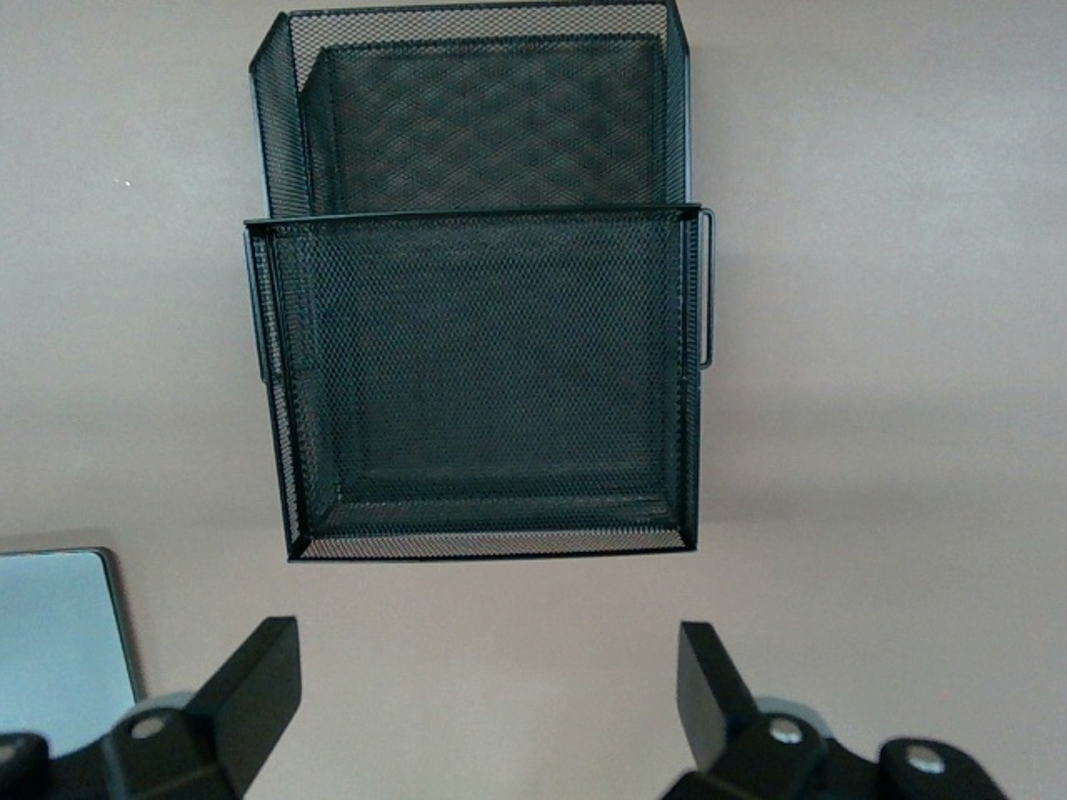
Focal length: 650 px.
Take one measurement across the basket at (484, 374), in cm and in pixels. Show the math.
Actual span ≈ 25.3 cm
Edge pixels: (268, 390), (697, 377)
Span in the image = sqrt((697 - 268)^2 + (390 - 377)^2) = 429 px
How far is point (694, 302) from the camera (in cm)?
37.6
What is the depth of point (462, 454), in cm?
52.3
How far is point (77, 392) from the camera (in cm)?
52.3
